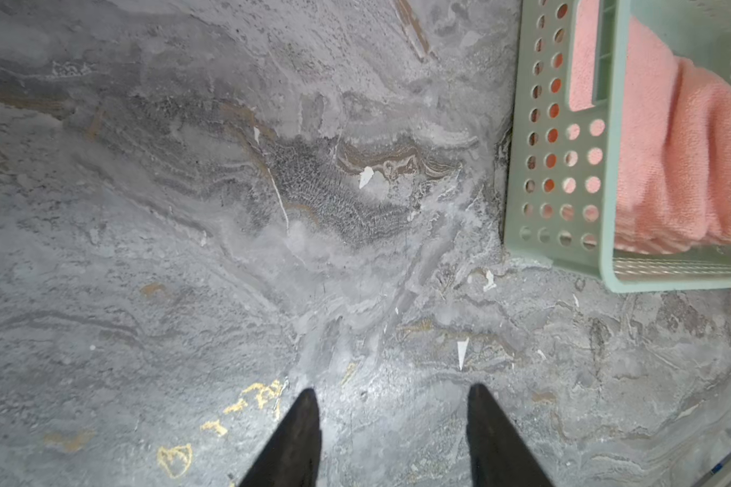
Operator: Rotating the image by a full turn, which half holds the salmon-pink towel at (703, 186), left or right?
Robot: right
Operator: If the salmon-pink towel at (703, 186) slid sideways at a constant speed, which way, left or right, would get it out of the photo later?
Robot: left
